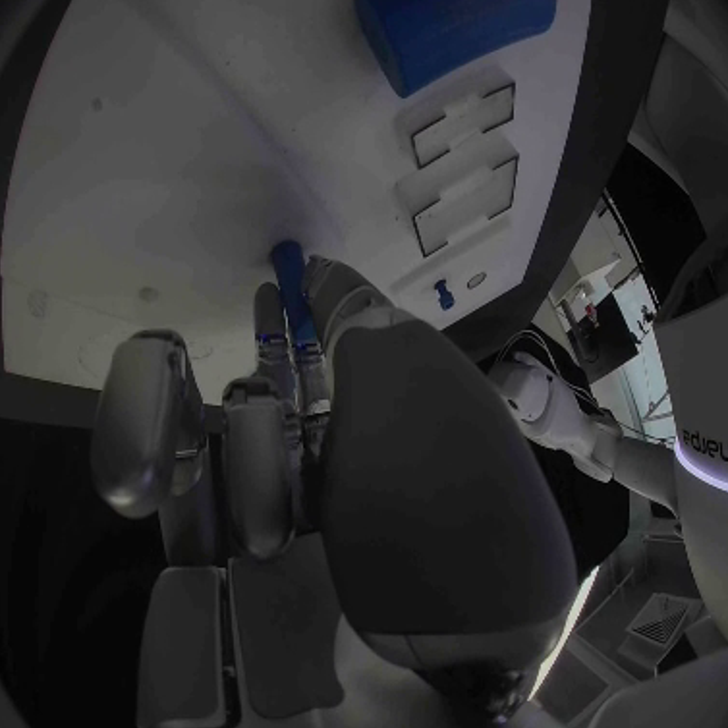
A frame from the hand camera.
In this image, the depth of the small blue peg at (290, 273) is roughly 11.9 cm.
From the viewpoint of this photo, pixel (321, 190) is 11.6 cm away.
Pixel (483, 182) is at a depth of 12.2 cm.
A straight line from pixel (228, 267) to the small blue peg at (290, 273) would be 3.2 cm long.
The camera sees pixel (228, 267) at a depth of 11.5 cm.
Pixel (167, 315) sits 11.9 cm from the camera.
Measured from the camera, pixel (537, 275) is 32.5 cm away.
